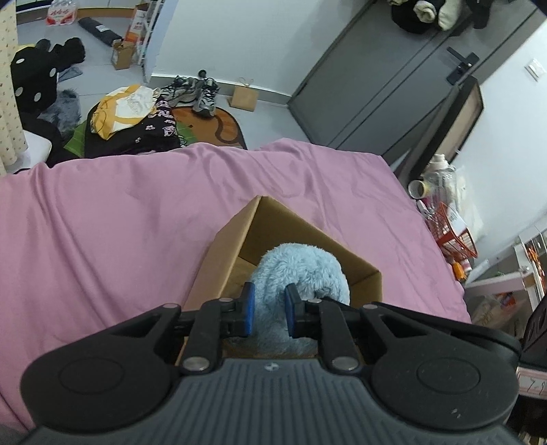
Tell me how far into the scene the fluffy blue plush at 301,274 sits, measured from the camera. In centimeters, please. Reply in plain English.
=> The camera sees the fluffy blue plush at 301,274 at a depth of 15.0 centimeters.
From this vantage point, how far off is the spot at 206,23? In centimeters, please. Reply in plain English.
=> The spot at 206,23 has a depth from the camera of 82.0 centimeters.
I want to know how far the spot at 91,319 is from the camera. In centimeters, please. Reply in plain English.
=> The distance from the camera to the spot at 91,319 is 17.1 centimeters.
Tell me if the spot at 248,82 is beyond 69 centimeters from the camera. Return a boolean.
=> true
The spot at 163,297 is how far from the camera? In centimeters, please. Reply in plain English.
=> The z-distance from the camera to the spot at 163,297 is 21.3 centimeters.
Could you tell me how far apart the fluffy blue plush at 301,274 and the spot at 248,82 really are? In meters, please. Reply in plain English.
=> The fluffy blue plush at 301,274 and the spot at 248,82 sit about 1.405 meters from each other.
